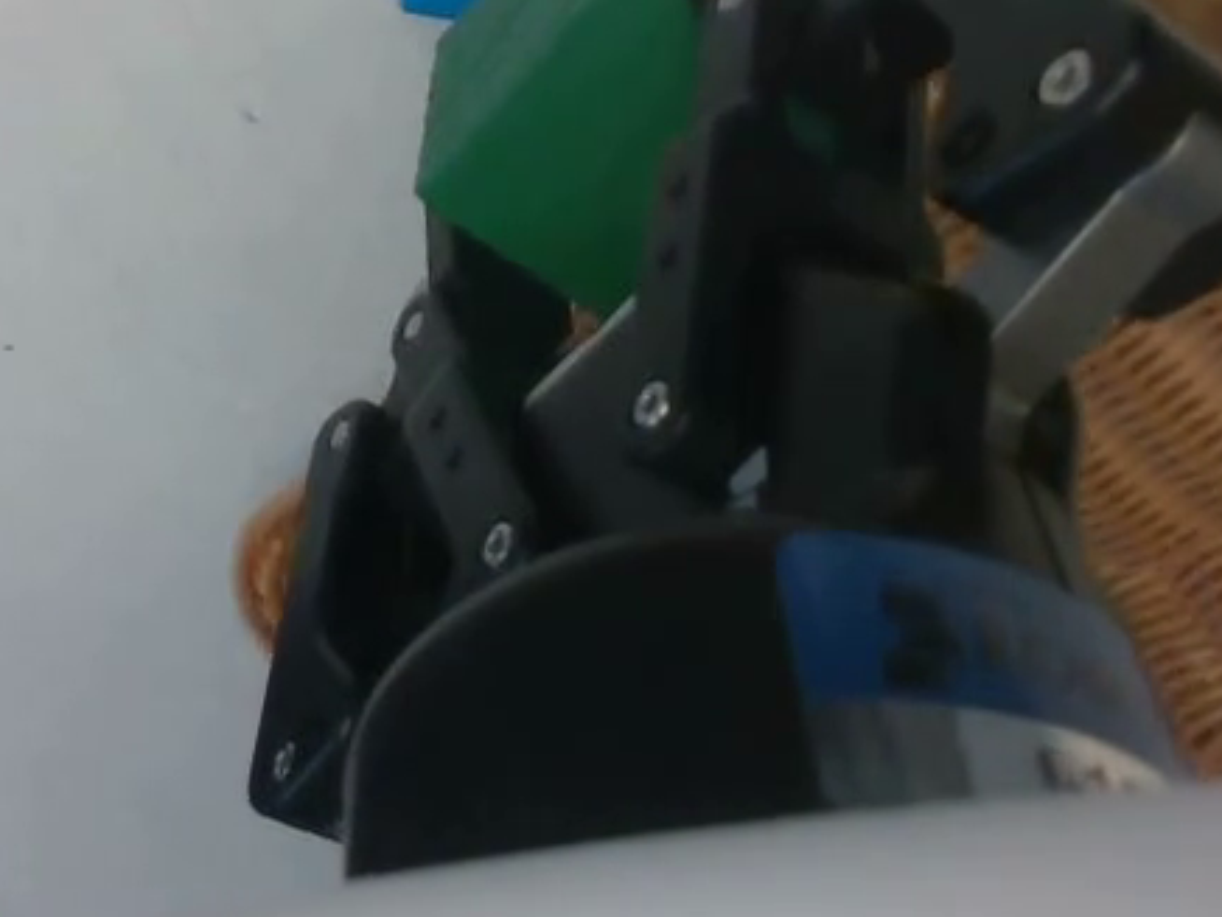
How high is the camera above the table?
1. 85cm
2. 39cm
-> 2. 39cm
